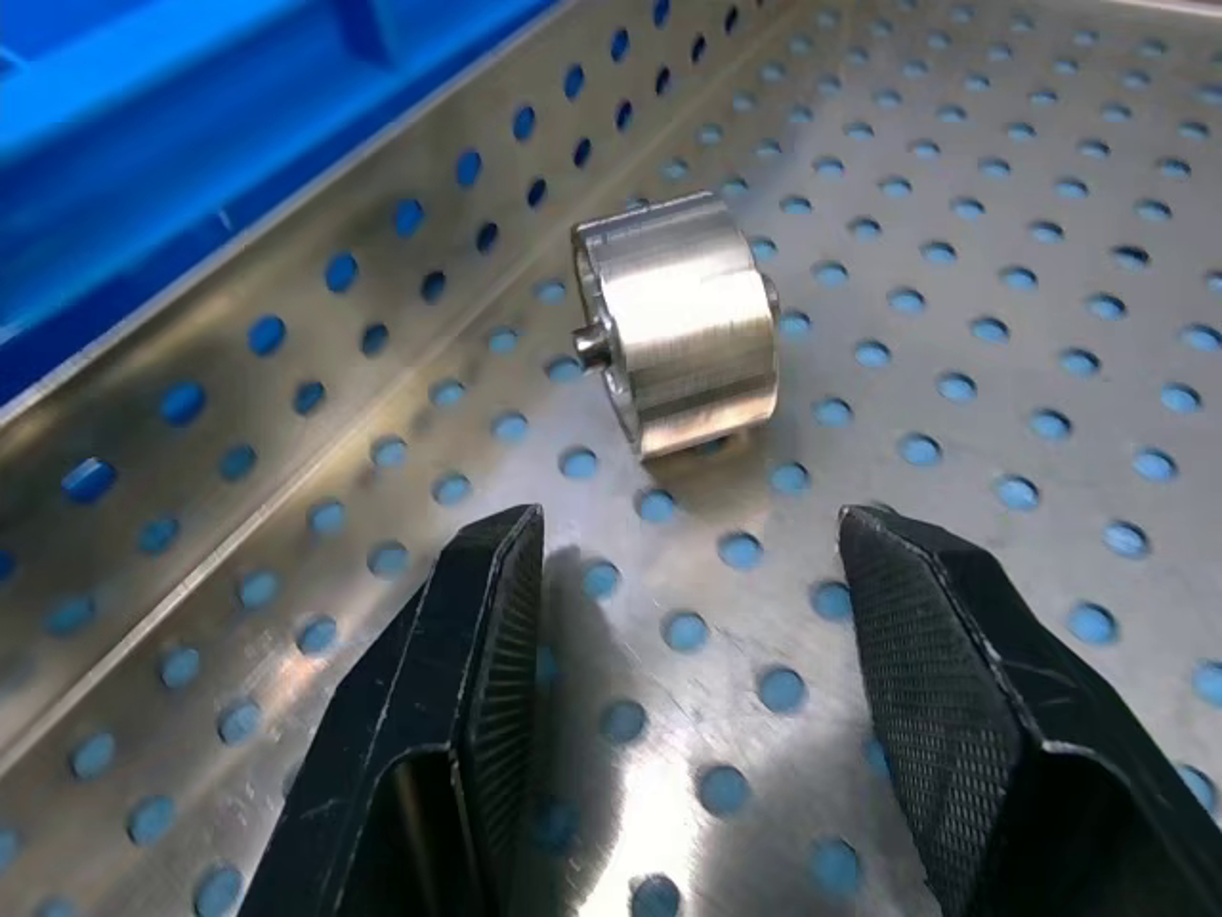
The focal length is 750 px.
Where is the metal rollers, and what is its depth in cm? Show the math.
Location: (678, 325)
Endpoints: (642, 209), (711, 441)
Size in the image = √((711 - 642)² + (441 - 209)²) = 242 px
Actual size ≈ 3.6 cm
Depth = focal length · actual size / size in the image = 750 · 3.6 / 242 = 11.2 cm
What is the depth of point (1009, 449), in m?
0.114
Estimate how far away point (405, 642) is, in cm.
7.2
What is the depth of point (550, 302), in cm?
14.3
